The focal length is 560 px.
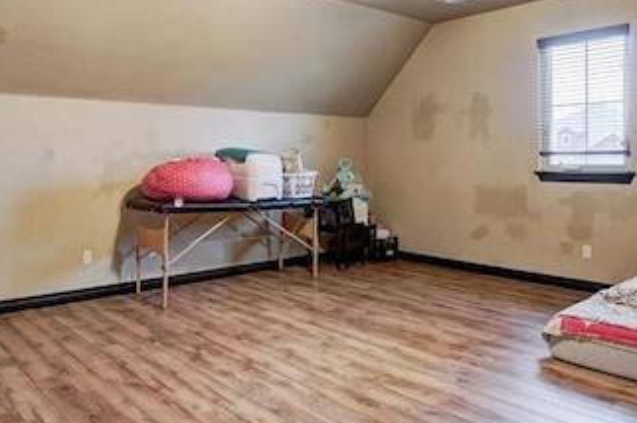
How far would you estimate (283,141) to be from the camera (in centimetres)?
664

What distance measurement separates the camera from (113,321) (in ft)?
14.2

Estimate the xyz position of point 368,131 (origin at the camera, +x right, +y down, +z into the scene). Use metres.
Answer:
(0.64, -1.10, 7.47)

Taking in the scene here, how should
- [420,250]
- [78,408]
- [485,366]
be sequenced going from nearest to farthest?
1. [78,408]
2. [485,366]
3. [420,250]

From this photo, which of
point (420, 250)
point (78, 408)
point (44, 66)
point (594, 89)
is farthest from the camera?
point (420, 250)

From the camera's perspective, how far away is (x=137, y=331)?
4116 mm

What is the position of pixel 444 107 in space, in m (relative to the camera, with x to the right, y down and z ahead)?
(1.42, -1.22, 6.46)

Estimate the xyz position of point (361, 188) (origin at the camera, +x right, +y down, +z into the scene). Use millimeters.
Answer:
(463, -287, 6520)

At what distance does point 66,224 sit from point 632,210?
5.01 meters

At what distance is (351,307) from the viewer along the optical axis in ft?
16.1

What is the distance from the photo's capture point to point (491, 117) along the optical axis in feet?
19.8

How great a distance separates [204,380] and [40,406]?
869mm

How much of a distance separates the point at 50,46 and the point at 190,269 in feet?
8.56

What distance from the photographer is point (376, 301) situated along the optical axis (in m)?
5.11

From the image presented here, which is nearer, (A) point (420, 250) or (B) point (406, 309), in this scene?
(B) point (406, 309)

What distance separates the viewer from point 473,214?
6293 millimetres

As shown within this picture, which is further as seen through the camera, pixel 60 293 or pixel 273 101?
pixel 273 101

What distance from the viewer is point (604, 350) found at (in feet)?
11.7

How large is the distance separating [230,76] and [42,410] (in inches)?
143

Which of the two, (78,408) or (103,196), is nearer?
(78,408)

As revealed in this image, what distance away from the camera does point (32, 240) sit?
4632 millimetres

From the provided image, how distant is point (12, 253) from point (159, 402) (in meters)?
2.42

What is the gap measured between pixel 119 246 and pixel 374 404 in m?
3.13
